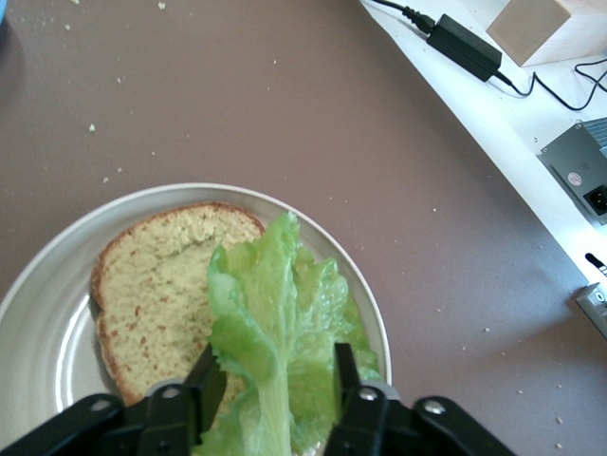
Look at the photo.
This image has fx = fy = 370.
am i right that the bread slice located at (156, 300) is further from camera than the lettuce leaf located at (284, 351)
yes
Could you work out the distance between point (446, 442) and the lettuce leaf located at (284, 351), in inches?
approx 2.7 in
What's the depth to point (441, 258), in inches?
12.6 in.
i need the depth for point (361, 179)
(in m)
Somewhere near 0.330 m.
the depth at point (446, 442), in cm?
Depth: 9.4 cm.
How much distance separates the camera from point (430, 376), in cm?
Approximately 25.8 cm.
